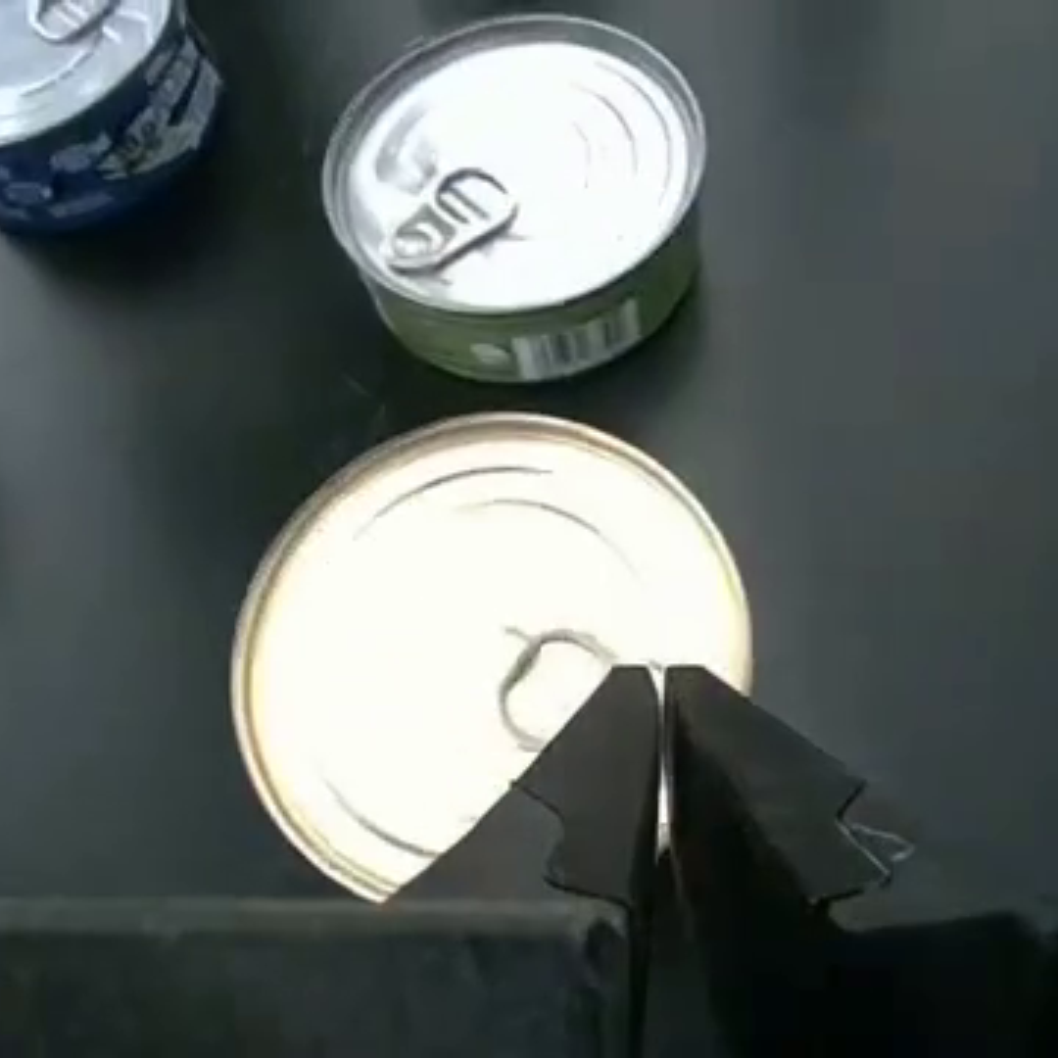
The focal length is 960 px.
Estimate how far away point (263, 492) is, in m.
0.221
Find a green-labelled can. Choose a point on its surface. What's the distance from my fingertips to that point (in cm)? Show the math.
Where the fingertips would meet: pixel (661, 704), depth: about 11.0 cm
Green-labelled can: pixel (515, 192), depth: about 21.0 cm
Forward = object depth - fingertip depth = 21.0 - 11.0 = 10.0 cm
Right of the fingertips: about -2.3 cm
Down from the fingertips: about -9.5 cm
Distance = sqrt(forward^2 + right^2 + down^2) = sqrt(10.0^2 + (-2.3)^2 + (-9.5)^2) = 14.0 cm
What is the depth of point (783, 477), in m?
0.207
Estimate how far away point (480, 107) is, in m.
0.221
